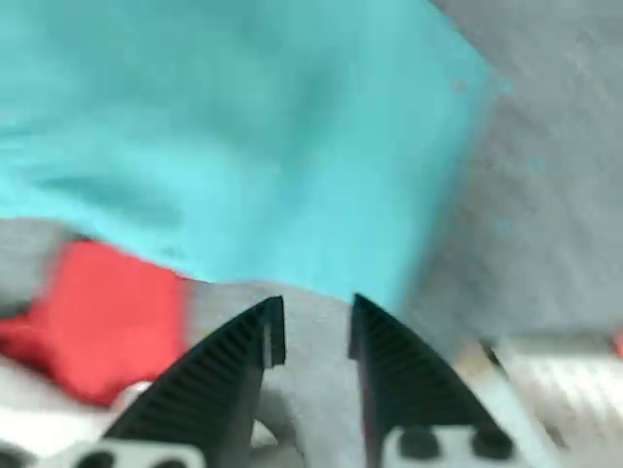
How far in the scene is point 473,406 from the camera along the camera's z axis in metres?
0.087

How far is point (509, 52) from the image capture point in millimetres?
173

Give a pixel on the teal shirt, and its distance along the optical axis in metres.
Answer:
(243, 127), 0.185 metres

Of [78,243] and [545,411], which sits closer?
[78,243]

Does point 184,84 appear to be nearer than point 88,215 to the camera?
Yes

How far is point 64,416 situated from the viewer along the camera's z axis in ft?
0.618

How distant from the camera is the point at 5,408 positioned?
185 mm

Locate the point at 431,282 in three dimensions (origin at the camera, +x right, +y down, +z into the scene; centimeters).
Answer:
(5.8, 2.3, 21.0)

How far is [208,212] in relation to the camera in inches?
7.80

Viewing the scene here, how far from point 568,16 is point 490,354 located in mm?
152

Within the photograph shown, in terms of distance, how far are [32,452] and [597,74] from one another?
0.285 meters

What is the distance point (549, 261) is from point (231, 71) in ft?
0.539

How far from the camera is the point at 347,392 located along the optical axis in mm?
232

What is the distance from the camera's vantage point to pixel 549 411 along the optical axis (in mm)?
214

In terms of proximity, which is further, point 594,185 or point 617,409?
point 617,409

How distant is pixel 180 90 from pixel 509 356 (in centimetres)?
19.5

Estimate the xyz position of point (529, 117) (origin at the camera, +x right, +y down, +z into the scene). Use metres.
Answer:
(0.090, -0.048, 0.182)

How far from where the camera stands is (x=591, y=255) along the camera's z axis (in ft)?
0.663
